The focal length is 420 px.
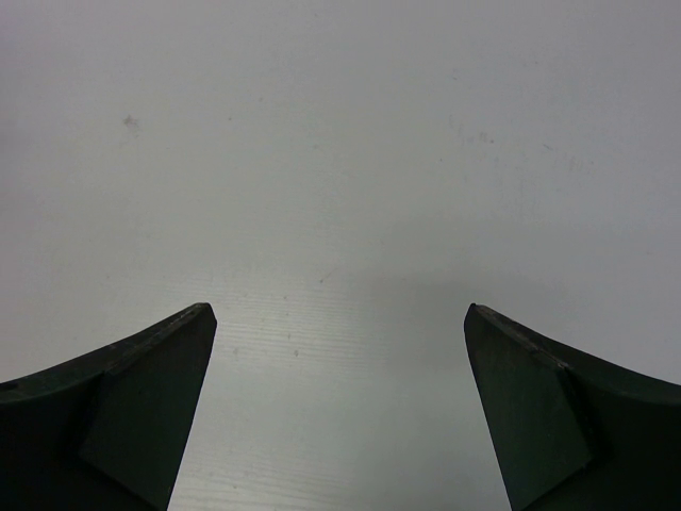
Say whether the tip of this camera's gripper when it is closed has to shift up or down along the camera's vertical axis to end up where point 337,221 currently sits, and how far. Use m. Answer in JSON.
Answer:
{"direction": "up", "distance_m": 0.051}

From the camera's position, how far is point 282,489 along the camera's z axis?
0.331m

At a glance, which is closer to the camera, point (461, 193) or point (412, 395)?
point (412, 395)

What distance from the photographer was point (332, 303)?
0.376 metres

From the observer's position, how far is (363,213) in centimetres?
40.2

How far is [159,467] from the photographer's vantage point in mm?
106

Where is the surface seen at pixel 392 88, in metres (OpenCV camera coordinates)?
(0.059, -0.176, 0.446)

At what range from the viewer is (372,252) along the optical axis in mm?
390

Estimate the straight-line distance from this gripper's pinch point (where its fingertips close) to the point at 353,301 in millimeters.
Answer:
228

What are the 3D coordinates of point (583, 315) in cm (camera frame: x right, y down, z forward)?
(21.7, 5.4, 36.6)

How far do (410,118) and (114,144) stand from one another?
0.309 metres

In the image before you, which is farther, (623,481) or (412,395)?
(412,395)

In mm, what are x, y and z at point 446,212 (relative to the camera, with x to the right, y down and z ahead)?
(105, -40, 400)

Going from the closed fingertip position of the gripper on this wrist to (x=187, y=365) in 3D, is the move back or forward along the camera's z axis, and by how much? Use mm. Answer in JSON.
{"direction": "back", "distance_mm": 24}

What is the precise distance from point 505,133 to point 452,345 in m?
0.224

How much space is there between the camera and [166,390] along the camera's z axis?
11.1cm

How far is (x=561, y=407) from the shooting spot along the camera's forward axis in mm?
83

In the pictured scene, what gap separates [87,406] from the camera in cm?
7.7

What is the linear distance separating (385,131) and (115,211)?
0.923ft

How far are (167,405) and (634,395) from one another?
10.4 centimetres

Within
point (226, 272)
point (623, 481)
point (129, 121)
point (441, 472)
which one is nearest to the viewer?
point (623, 481)

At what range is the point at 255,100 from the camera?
446 millimetres

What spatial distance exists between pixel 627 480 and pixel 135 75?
1.749 ft

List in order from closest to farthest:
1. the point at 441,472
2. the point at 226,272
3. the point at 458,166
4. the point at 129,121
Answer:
the point at 441,472
the point at 226,272
the point at 458,166
the point at 129,121

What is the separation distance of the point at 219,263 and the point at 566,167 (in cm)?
35.0

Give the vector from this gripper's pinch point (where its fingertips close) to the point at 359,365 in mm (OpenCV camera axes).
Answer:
(19, 75, 210)
